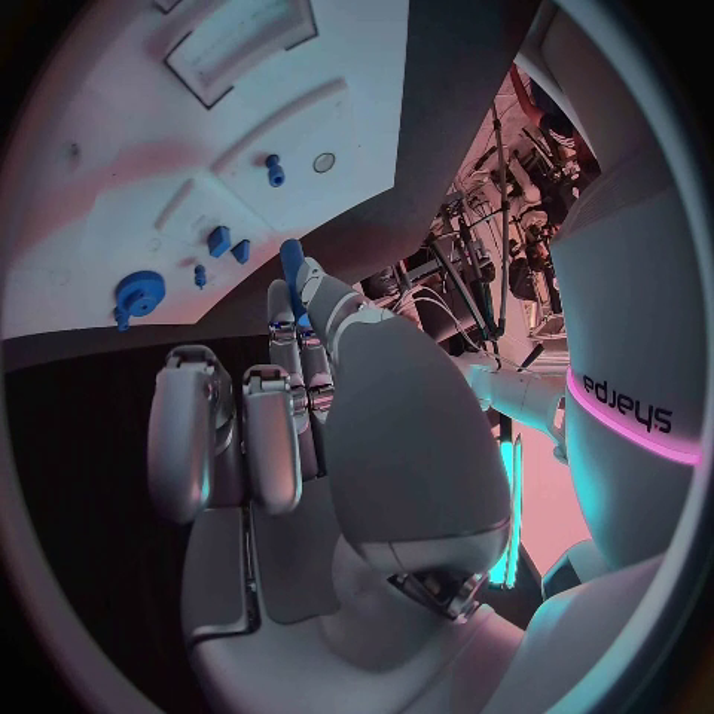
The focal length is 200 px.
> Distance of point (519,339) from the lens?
Approximately 261.7 centimetres.
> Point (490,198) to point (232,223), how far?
Approximately 301.4 centimetres.
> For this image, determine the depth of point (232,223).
Approximately 16.3 centimetres.
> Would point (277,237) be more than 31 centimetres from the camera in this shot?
No.
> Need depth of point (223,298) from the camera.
Approximately 30.8 centimetres.
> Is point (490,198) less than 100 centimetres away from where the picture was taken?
No.
